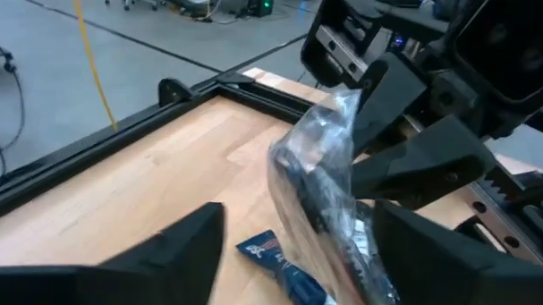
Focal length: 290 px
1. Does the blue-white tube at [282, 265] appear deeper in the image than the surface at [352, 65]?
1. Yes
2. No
1
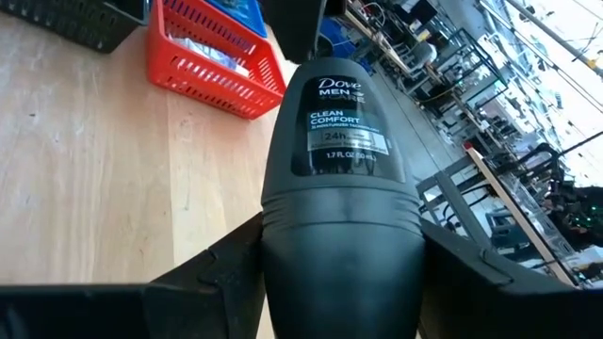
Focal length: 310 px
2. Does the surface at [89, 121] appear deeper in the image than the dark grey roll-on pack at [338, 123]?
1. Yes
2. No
1
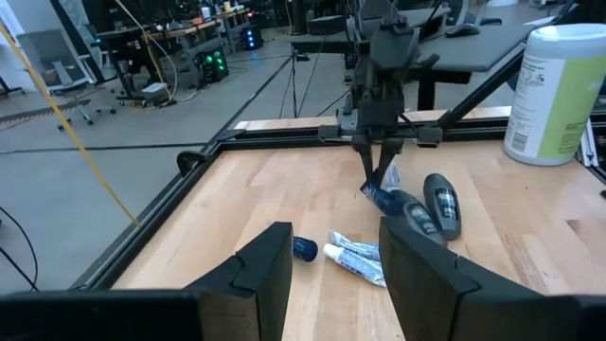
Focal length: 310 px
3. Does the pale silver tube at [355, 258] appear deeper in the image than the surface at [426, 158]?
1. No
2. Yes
1
